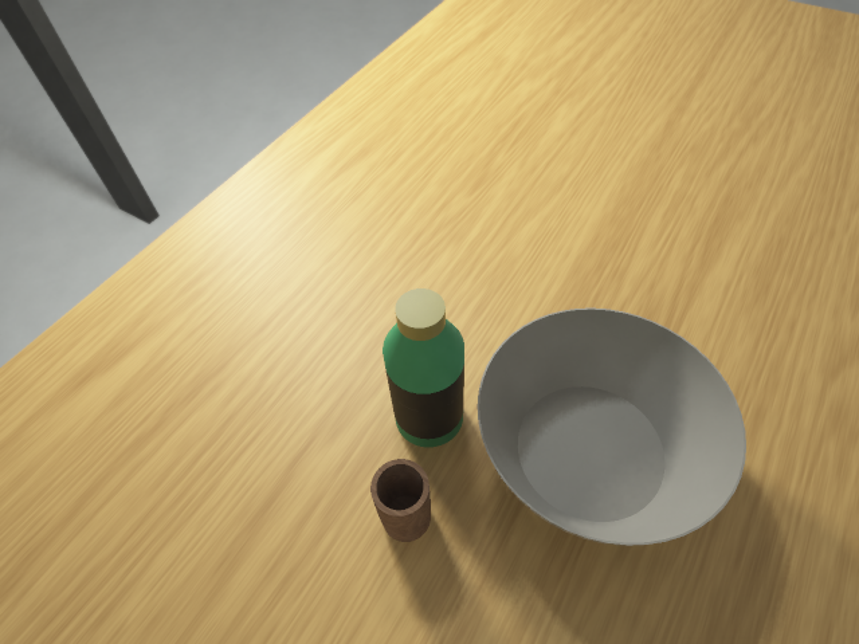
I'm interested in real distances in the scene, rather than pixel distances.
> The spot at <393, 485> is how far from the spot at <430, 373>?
9.0 centimetres
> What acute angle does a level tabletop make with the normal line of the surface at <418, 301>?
90°
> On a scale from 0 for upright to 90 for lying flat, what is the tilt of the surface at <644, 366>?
29°
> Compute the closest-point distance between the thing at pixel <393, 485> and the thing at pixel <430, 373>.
3.6 centimetres
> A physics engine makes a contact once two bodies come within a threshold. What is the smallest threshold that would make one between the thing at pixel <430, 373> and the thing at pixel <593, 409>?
1.2 centimetres
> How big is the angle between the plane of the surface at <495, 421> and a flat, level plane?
62°
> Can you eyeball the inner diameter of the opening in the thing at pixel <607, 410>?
16.8 centimetres
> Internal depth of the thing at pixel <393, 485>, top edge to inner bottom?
5.5 centimetres
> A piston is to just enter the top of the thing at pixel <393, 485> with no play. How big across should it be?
3.0 centimetres
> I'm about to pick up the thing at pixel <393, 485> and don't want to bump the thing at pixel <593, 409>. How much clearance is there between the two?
4.1 centimetres
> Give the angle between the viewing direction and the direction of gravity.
36°
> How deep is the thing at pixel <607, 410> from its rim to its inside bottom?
6.1 centimetres
